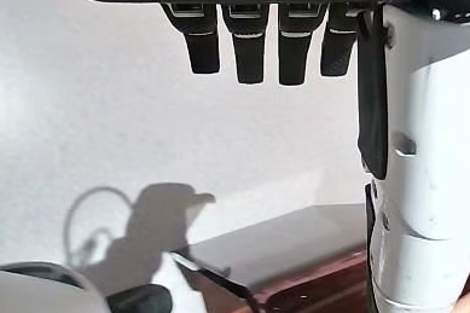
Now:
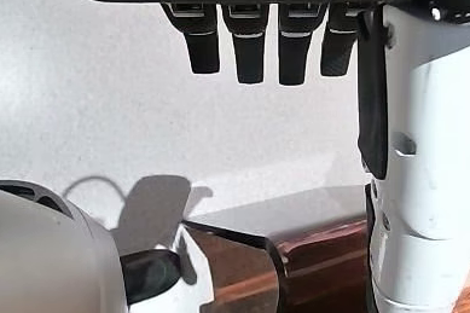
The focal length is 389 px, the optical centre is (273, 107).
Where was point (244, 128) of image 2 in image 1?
[231, 152]
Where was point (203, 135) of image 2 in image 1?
[190, 163]
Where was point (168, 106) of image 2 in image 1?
[153, 136]
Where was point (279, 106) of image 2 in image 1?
[266, 127]
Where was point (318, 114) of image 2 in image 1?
[305, 131]
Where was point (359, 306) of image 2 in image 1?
out of view
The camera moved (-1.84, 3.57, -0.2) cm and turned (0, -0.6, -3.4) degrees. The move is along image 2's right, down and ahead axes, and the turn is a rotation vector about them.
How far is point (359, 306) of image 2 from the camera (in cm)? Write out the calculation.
Match in image 1: out of view, so can't triangulate
Estimated depth ≈ 31.0 cm
